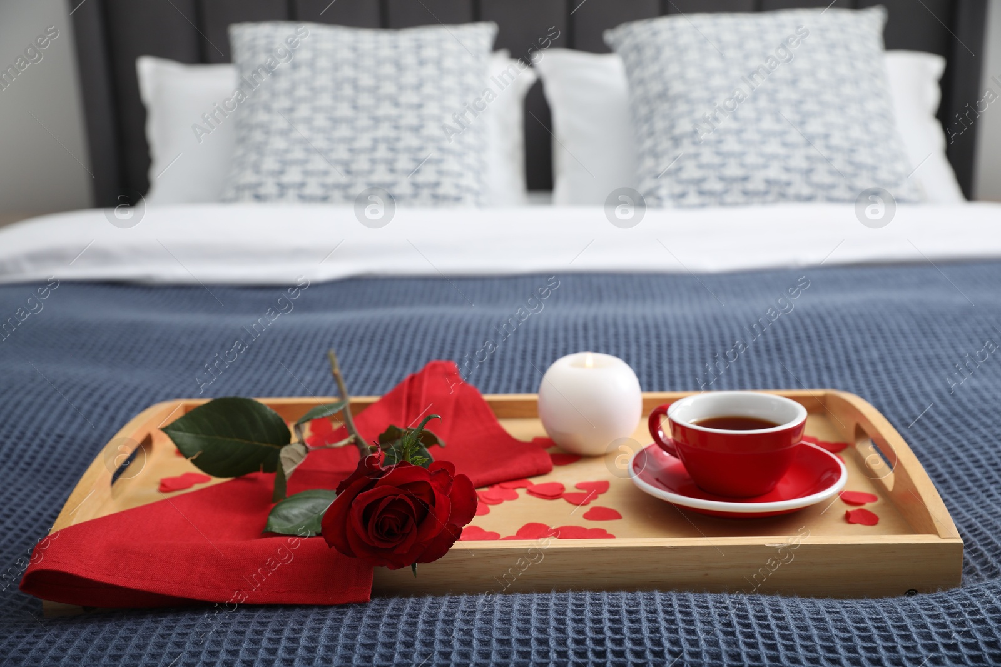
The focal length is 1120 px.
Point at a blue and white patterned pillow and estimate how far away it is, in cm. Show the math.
Pixel: (761, 106)
Edge pixels: (632, 94), (893, 118)
Apparent size = √((893 - 632)² + (118 - 94)²) = 262 px
True size ≈ 41.2 cm
Distance from the camera = focal length · true size / apparent size = 1120 · 41.2 / 262 = 176.1 cm
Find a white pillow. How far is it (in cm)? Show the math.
Pixel: (614, 141)
Edge pixels: (553, 123), (938, 123)
Apparent size = 938 - 553 = 385 px
True size ≈ 68.0 cm
Distance from the camera = focal length · true size / apparent size = 1120 · 68.0 / 385 = 197.8 cm
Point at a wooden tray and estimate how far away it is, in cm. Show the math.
Pixel: (642, 529)
Edge pixels: (74, 494), (957, 536)
Apparent size = √((957 - 74)² + (536 - 494)²) = 884 px
True size ≈ 52.3 cm
Distance from the camera = focal length · true size / apparent size = 1120 · 52.3 / 884 = 66.3 cm
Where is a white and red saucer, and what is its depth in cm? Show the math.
Pixel: (783, 498)
Edge pixels: (633, 482), (843, 484)
Apparent size = √((843 - 633)² + (484 - 482)²) = 210 px
True size ≈ 13.9 cm
Distance from the camera = focal length · true size / apparent size = 1120 · 13.9 / 210 = 74.1 cm
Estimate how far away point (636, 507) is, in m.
0.734
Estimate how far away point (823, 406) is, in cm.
90.3
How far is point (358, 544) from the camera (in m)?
0.617
